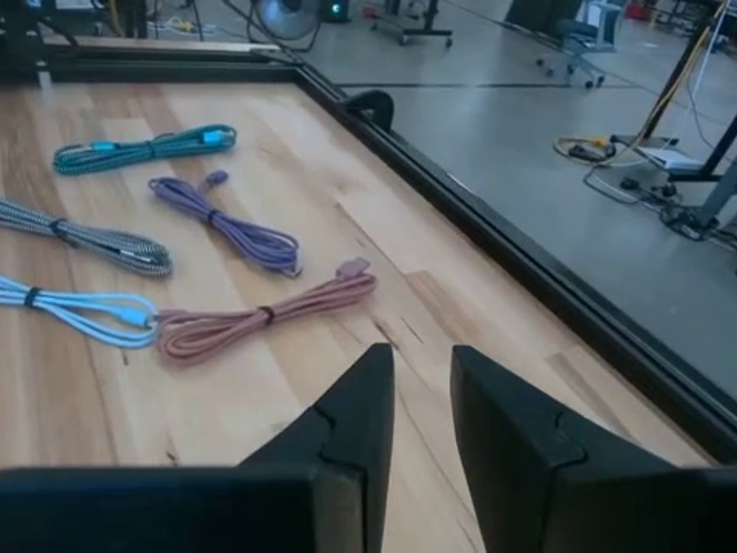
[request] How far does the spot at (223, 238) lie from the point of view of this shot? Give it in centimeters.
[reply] 40.6 cm
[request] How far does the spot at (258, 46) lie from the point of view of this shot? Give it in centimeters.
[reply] 78.0 cm
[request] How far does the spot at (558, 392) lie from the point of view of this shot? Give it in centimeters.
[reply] 34.2 cm
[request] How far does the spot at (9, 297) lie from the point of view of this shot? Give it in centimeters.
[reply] 31.3 cm
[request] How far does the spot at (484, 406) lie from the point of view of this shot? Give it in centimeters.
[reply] 8.2 cm
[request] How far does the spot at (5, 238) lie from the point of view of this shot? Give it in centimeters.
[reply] 35.9 cm
